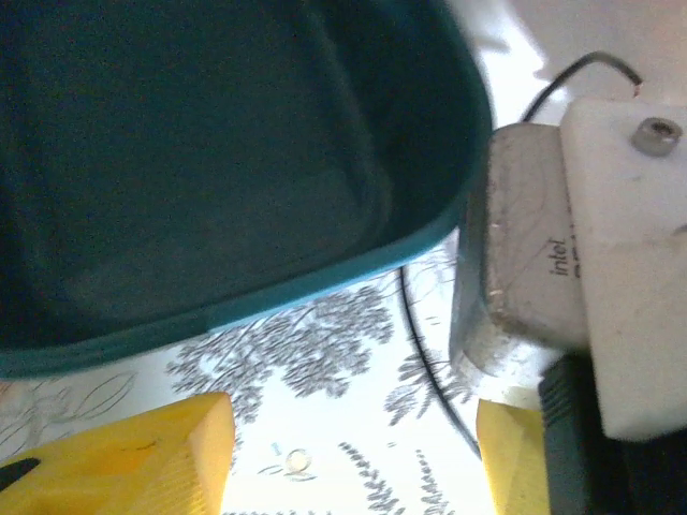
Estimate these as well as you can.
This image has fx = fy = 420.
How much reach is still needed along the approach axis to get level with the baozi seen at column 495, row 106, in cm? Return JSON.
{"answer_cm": null}

How far is the teal tray seen at column 216, row 161 laterally from where the fingertips are, in cm? Return JSON. Positive means right.
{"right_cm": -5.4}

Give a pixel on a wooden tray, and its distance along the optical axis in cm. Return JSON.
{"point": null, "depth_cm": null}

